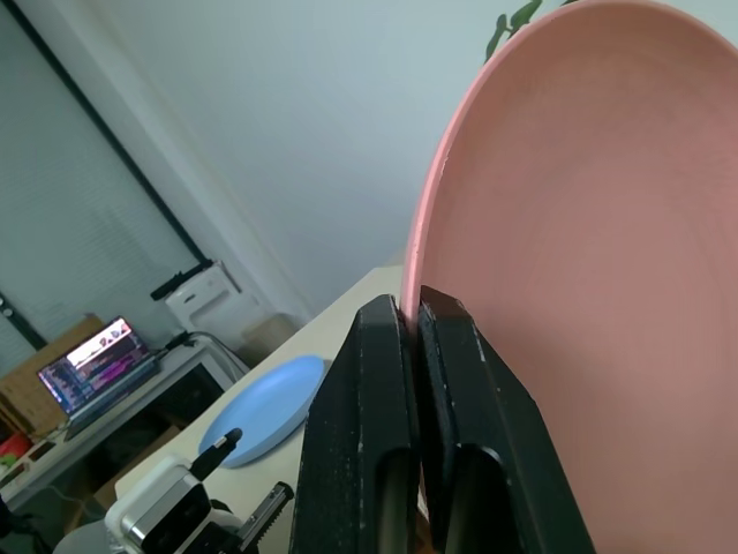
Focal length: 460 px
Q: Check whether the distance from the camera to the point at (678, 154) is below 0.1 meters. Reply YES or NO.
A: NO
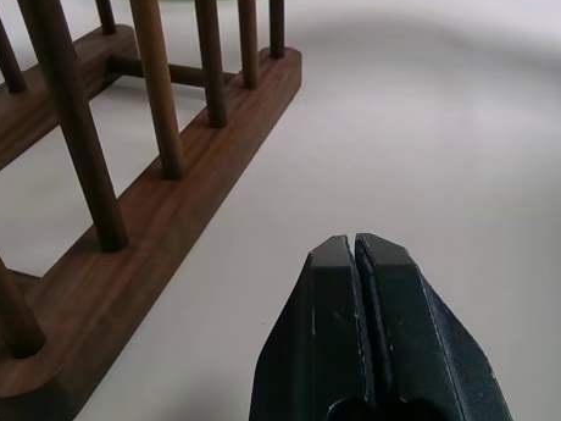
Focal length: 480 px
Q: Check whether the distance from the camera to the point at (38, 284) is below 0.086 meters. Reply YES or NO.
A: NO
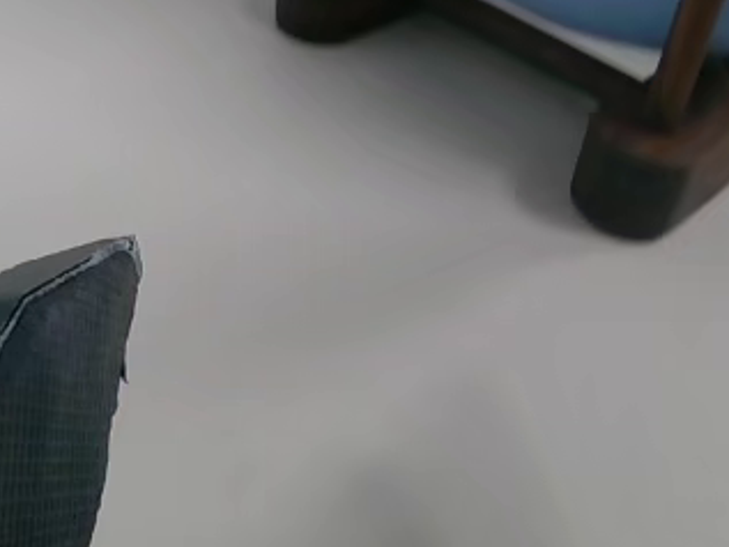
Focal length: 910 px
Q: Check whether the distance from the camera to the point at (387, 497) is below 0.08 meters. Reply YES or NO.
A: NO
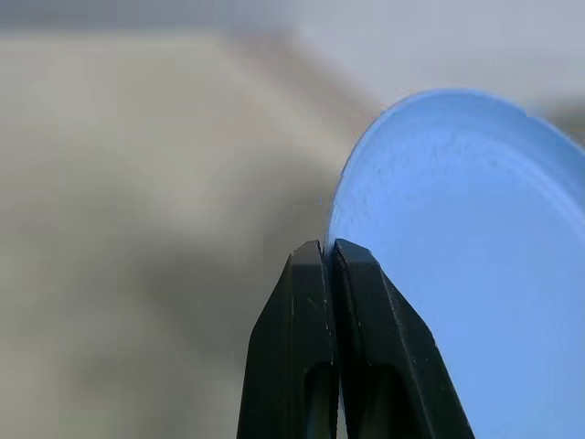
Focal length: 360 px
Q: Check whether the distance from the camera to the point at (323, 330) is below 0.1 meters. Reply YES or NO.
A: YES
